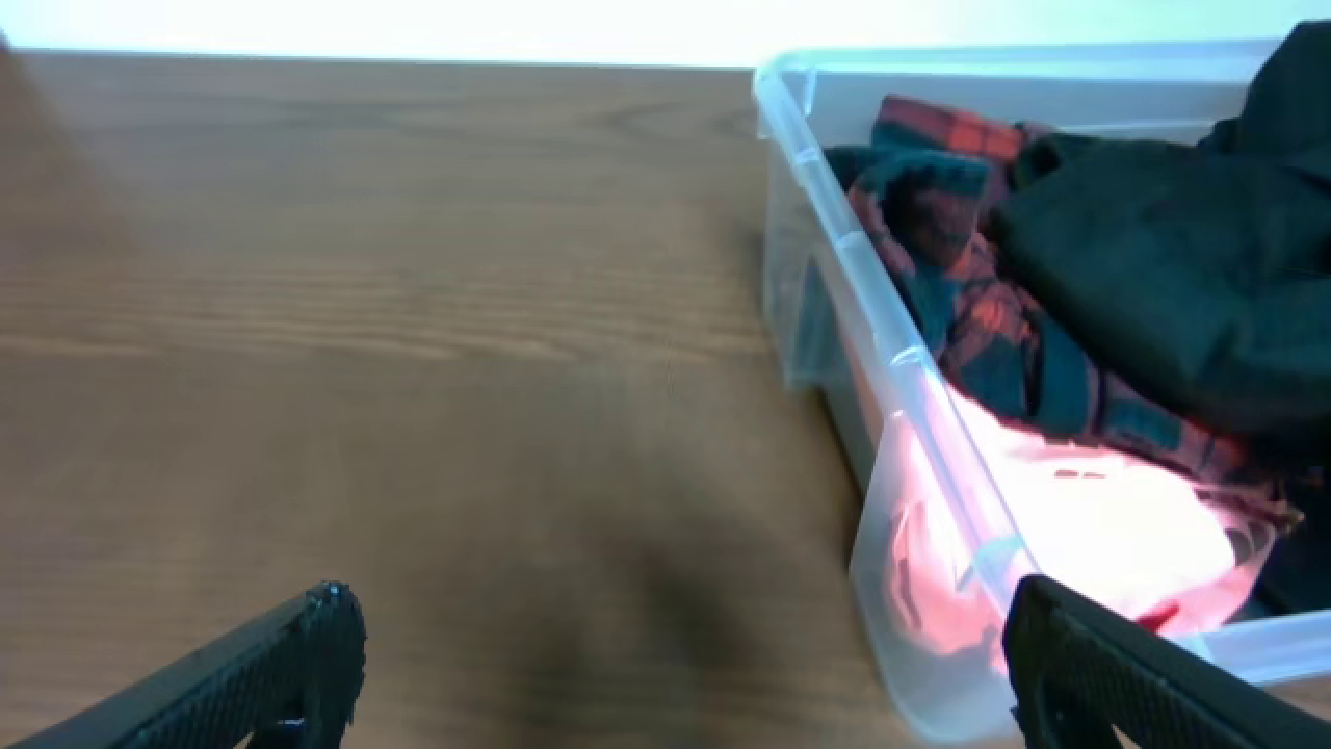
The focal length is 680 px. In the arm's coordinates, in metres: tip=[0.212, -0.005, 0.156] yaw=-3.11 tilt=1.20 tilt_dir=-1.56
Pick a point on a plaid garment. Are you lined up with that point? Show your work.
Plaid garment: at (926, 177)
Spot straight below the gripper: below the picture
Offset right in the picture ~ 0.075 m
Offset up in the picture ~ 0.137 m
Picture right, in the arm's axes = (cos(yaw), sin(yaw)) = (cos(-3.11), sin(-3.11)) = (-1.000, -0.032)
Picture up, in the arm's axes = (-sin(yaw), cos(yaw)) = (0.032, -1.000)
Move = offset right * picture right + offset up * picture up = 0.075 * (-1.000, -0.032) + 0.137 * (0.032, -1.000) = (-0.071, -0.139) m
Target = tip + move = (0.212, -0.005) + (-0.071, -0.139) = (0.141, -0.144) m
Length of the move = sqrt((-0.071)**2 + (-0.139)**2) = 0.156 m
Lined up (within 0.02 m)? 0.156 >= 0.02, so no
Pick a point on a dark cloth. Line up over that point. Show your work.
Dark cloth: at (1161, 238)
Spot straight below the gripper: below the picture
Offset right in the picture ~ 0.163 m
Offset up in the picture ~ 0.143 m
Picture right, in the arm's axes = (cos(yaw), sin(yaw)) = (cos(-3.11), sin(-3.11)) = (-1.000, -0.032)
Picture up, in the arm's axes = (-sin(yaw), cos(yaw)) = (0.032, -1.000)
Move = offset right * picture right + offset up * picture up = 0.163 * (-1.000, -0.032) + 0.143 * (0.032, -1.000) = (-0.158, -0.148) m
Target = tip + move = (0.212, -0.005) + (-0.158, -0.148) = (0.054, -0.153) m
Length of the move = sqrt((-0.158)**2 + (-0.148)**2) = 0.216 m
Lined up to begin with (within 0.02 m)? 0.216 >= 0.02, so no
